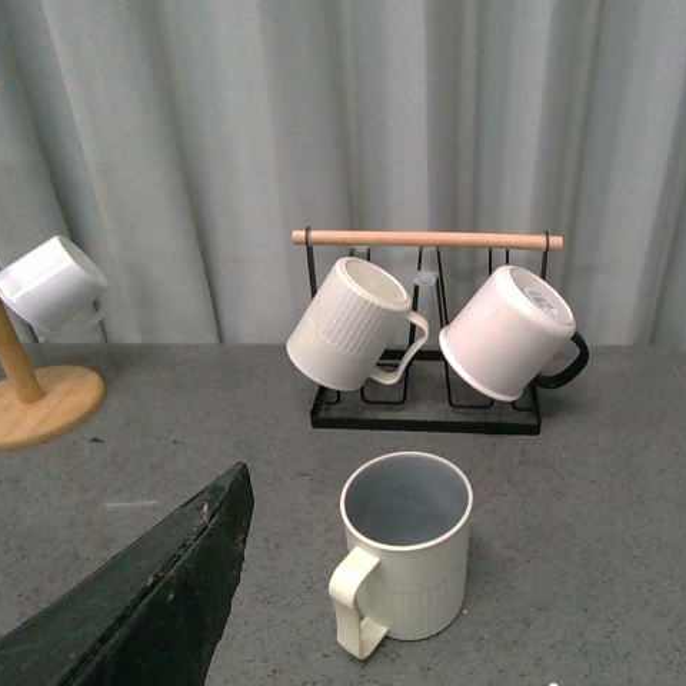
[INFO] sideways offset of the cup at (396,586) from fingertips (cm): 3 to the left
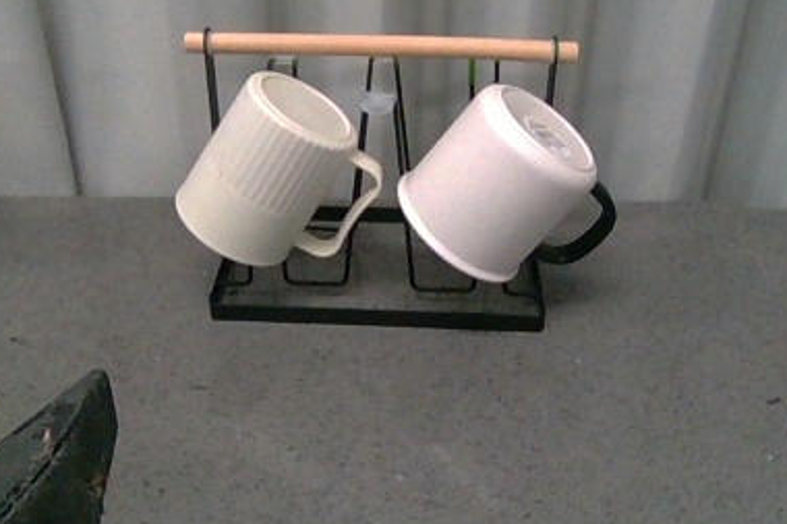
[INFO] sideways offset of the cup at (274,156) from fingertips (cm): 6 to the left
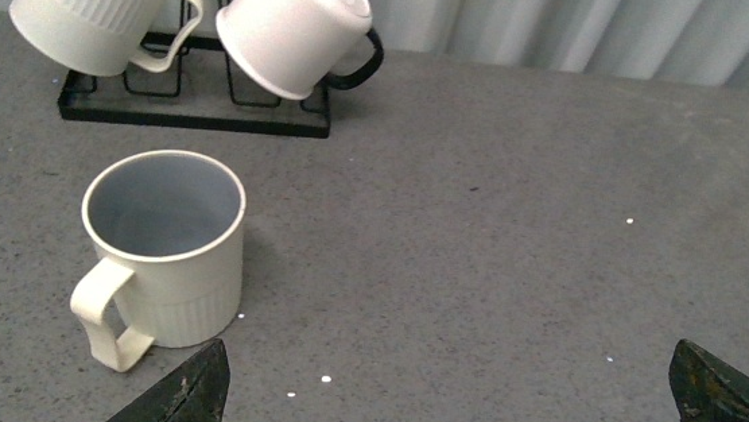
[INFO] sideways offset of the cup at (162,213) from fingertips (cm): 15 to the left
